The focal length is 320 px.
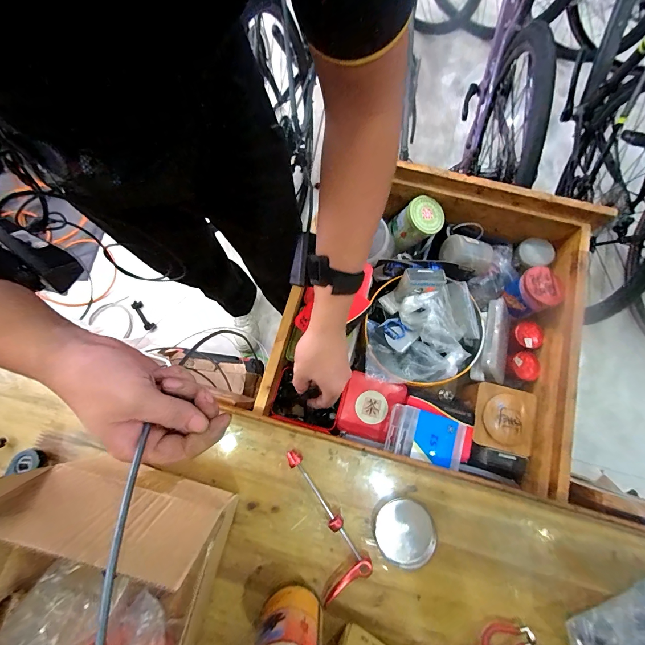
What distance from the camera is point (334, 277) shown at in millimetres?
352

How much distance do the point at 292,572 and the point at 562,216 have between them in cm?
63.4

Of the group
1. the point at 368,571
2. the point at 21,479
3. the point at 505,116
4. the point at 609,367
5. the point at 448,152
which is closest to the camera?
the point at 21,479

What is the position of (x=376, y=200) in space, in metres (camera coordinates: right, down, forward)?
(0.055, -0.125, 0.326)

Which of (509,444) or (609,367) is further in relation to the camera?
(609,367)

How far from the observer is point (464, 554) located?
372mm

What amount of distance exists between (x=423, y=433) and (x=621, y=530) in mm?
234

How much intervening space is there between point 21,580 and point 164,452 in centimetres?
22.2

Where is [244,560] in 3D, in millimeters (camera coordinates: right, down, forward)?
(-89, 272, 364)

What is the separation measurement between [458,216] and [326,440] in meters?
0.439

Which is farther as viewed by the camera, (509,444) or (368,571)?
(509,444)

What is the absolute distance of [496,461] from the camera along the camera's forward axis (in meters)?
0.501

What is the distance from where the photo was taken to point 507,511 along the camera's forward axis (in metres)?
0.377

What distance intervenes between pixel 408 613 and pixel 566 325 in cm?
44.7

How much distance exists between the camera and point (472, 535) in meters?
0.376

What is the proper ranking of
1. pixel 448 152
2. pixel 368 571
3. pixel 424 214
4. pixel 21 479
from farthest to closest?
pixel 448 152 > pixel 424 214 > pixel 368 571 > pixel 21 479

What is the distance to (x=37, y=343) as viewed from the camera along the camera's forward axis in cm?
22.8

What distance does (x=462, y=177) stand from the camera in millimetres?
521

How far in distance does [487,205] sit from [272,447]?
19.52 inches

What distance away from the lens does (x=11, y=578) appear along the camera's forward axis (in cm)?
28.8

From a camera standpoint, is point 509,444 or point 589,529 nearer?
point 589,529

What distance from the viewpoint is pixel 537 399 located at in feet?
1.681

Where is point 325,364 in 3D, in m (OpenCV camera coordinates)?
(0.004, 0.053, 0.402)
